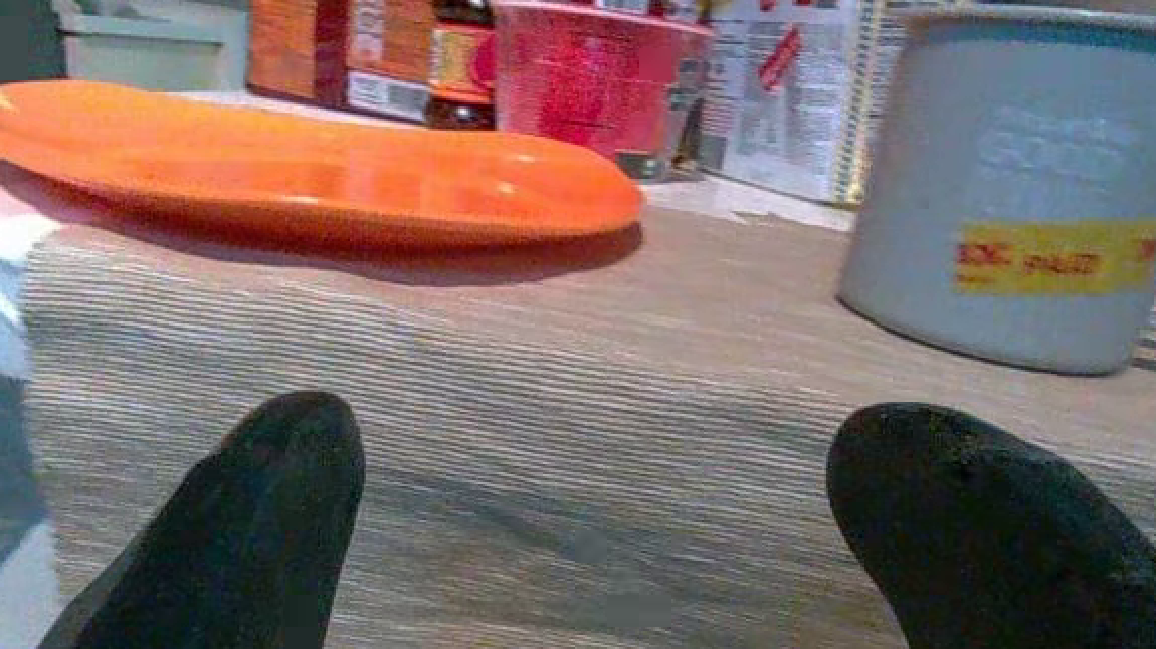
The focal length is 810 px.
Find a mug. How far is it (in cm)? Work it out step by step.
Pixel: (1026, 181)
Opposite edges: (985, 359), (1076, 11)
Size in pixels = sqrt((1076 - 985)^2 + (359 - 11)^2) = 360 px
Actual size: about 8.0 cm
Depth = focal length * actual size / size in pixels = 810 * 8.0 / 360 = 18.0 cm
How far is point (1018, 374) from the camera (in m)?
0.193
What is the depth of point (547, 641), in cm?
19.3
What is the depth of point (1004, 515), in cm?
7.2
